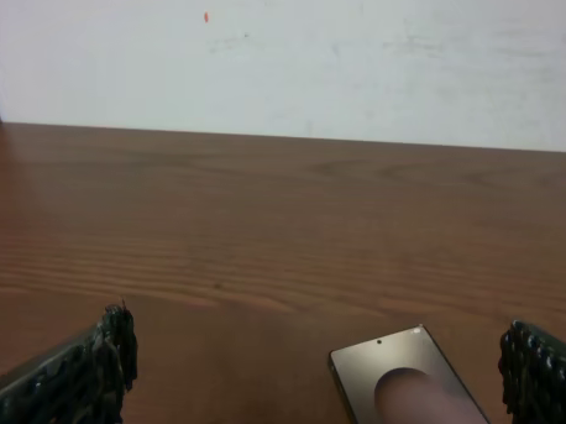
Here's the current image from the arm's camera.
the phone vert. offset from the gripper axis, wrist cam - 14.6 cm down
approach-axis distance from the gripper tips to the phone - 10.6 cm
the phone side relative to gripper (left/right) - right
